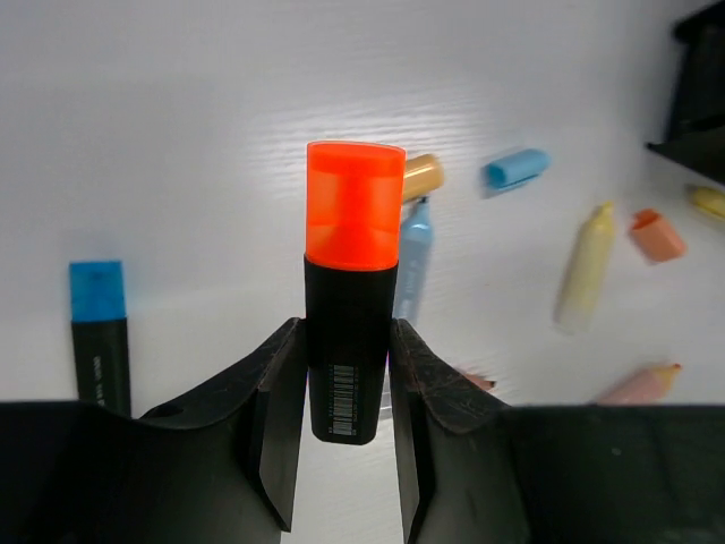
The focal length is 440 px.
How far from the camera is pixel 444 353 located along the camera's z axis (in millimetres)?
309

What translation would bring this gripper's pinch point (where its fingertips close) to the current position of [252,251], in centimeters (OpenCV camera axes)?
(-6.3, -3.3, 12.1)

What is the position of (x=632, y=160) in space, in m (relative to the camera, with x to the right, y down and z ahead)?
(0.216, -0.096, 0.355)

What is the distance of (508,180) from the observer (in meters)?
0.303

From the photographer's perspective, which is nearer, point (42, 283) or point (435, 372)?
point (435, 372)

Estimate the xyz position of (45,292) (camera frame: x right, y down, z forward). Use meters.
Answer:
(-0.174, 0.008, 0.239)

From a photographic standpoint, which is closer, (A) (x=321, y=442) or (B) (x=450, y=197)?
(A) (x=321, y=442)

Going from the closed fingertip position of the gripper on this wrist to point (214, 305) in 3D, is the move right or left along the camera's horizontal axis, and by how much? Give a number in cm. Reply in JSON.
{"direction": "left", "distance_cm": 8.4}

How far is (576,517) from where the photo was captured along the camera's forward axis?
29mm

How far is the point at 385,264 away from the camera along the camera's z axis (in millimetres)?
123

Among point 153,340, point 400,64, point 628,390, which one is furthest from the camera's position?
point 628,390

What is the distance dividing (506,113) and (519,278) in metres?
0.120

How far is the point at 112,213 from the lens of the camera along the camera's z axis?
0.248 meters

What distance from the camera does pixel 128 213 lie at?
9.86 inches

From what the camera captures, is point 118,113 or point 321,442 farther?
point 118,113

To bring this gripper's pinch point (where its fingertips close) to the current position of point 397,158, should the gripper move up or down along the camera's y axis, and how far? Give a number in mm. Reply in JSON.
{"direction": "up", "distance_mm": 47}

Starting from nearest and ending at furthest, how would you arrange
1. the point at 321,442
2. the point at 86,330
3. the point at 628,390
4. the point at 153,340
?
the point at 321,442 < the point at 86,330 < the point at 153,340 < the point at 628,390

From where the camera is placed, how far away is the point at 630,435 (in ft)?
0.108

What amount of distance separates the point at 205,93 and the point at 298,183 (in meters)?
0.075

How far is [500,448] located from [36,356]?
28.1 centimetres

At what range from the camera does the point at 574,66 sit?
0.338m

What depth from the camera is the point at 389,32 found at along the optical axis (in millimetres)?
294

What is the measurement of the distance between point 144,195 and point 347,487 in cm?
22.1

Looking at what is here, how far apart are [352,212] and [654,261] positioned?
346 millimetres

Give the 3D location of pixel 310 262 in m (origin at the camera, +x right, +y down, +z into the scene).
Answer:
(-0.015, -0.004, 0.123)

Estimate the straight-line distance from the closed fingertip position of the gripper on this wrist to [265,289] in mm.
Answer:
136

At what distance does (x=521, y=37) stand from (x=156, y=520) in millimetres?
375
